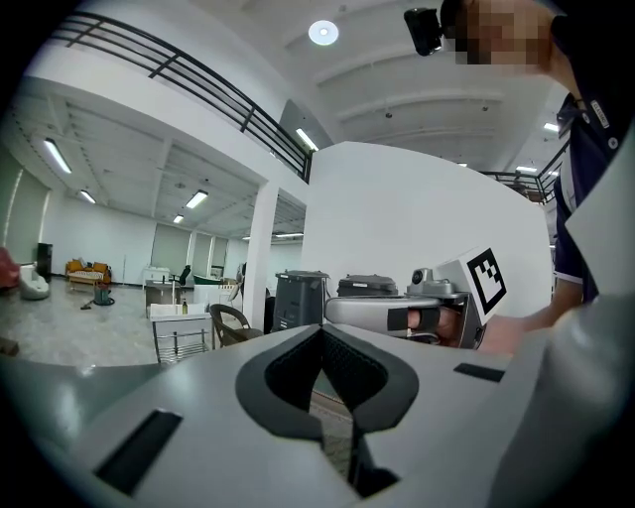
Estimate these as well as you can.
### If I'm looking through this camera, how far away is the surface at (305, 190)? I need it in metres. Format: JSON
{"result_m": 2.711}

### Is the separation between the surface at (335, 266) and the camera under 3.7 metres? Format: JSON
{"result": true}

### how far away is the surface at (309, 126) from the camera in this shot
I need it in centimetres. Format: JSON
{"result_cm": 338.9}

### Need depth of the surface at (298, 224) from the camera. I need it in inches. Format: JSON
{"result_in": 180.3}

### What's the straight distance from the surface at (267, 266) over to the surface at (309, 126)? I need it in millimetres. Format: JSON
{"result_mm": 3948}

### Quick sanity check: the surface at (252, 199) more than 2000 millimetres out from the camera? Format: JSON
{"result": true}

